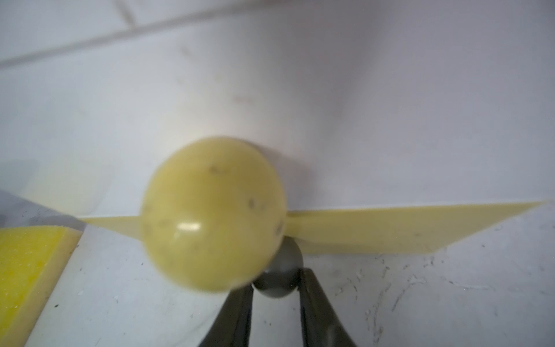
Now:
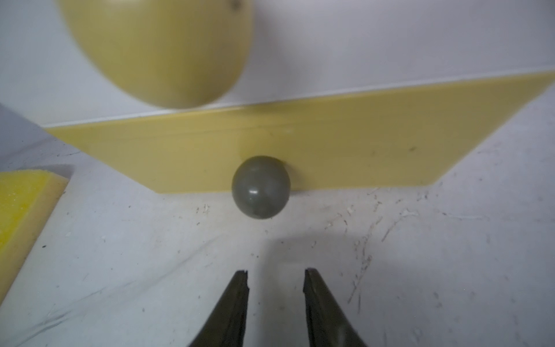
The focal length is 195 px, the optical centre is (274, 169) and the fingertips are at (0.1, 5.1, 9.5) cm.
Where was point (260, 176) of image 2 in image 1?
[276, 259]
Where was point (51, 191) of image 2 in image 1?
[65, 246]
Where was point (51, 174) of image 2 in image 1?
[67, 229]
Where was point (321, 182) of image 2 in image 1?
[331, 248]
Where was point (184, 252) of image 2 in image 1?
[197, 317]
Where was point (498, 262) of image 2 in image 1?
[509, 339]
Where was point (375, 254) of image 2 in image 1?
[386, 325]
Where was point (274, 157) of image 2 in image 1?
[286, 235]
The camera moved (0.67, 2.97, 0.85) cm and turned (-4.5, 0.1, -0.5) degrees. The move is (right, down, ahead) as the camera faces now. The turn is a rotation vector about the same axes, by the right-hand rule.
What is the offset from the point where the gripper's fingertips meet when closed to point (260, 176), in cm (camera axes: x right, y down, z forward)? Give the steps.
Match in image 1: (276, 259)
Lens distortion: small, but non-square pixels can throw off triangulation
Depth ≈ 8.6 cm
Right of the camera = (x − centre x) × depth / focal length = (260 − 274) × 8.6 / 195 = -0.6 cm
Down from the camera = (y − centre y) × depth / focal length = (176 − 169) × 8.6 / 195 = 0.3 cm
From the fingertips = (right, down, depth) − fingertips = (-0.6, 0.3, 8.6) − (0.1, 5.1, 9.5) = (-0.7, -4.8, -0.9) cm
Between the fingers? no
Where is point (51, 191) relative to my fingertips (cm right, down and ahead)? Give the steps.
Match in image 1: (65, 246)
Lens distortion: small, but non-square pixels can throw off triangulation
Depth ≈ 16.3 cm
Right of the camera = (x − centre x) × depth / focal length = (51 − 274) × 16.3 / 195 = -18.6 cm
Down from the camera = (y − centre y) × depth / focal length = (191 − 169) × 16.3 / 195 = 1.8 cm
From the fingertips = (right, down, depth) − fingertips = (-18.6, 1.8, 16.3) − (0.1, 5.1, 9.5) = (-18.7, -3.3, 6.8) cm
Between the fingers? no
